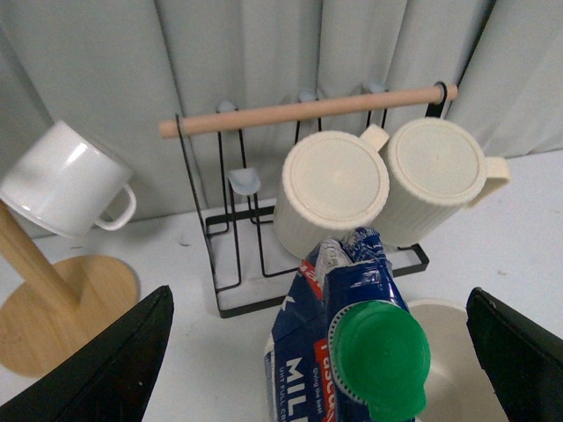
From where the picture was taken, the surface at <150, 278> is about 37 centimeters away.
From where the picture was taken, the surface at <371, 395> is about 10 centimeters away.
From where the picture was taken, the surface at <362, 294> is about 12 centimeters away.
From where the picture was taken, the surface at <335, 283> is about 13 centimeters away.
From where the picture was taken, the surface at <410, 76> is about 35 centimeters away.
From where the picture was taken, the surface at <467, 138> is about 27 centimeters away.
